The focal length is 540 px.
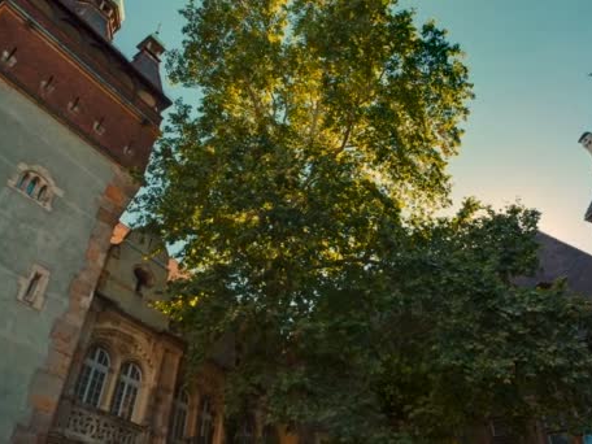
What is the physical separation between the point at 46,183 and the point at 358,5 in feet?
40.2

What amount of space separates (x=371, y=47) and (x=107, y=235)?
36.8 ft

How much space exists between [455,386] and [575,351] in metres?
2.97

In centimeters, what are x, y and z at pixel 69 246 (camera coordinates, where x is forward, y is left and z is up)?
(1606, 670, -71)

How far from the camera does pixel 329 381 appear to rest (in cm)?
1315

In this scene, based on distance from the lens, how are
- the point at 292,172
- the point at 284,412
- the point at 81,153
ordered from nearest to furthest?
the point at 284,412, the point at 292,172, the point at 81,153

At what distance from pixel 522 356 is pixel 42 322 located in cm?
1210

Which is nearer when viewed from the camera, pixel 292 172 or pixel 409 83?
pixel 292 172

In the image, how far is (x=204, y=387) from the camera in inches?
728

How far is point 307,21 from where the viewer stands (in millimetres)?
19387

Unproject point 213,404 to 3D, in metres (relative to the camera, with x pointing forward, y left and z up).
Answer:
(18.80, 2.87, -6.36)

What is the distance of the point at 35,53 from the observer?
58.8 ft

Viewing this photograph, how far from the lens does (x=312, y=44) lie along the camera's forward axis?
1893 centimetres

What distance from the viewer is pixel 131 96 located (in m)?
21.3

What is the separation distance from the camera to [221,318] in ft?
46.6

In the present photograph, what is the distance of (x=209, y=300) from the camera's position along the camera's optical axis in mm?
14217

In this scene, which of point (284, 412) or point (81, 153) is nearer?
point (284, 412)

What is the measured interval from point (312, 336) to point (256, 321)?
5.64 ft

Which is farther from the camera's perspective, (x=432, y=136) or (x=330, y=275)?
(x=432, y=136)

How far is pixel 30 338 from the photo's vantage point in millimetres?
13879

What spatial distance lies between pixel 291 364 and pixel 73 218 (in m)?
8.03

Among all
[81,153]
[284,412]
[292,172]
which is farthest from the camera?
[81,153]

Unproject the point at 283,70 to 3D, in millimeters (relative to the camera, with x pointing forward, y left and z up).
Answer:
(19405, 440, 5457)
